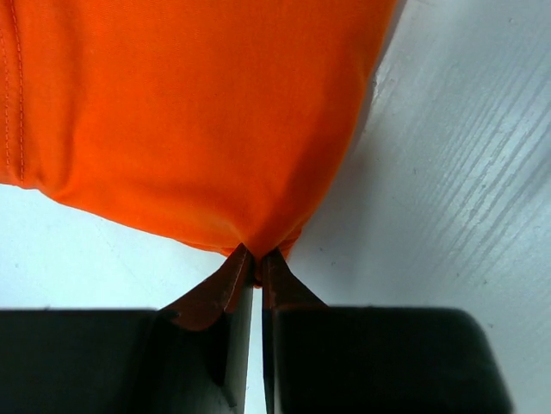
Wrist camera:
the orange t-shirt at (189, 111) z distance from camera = 13.9 cm
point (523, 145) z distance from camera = 11.0 cm
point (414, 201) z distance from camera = 12.9 cm
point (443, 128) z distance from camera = 11.7 cm
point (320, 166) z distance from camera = 12.9 cm
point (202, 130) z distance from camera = 14.0 cm
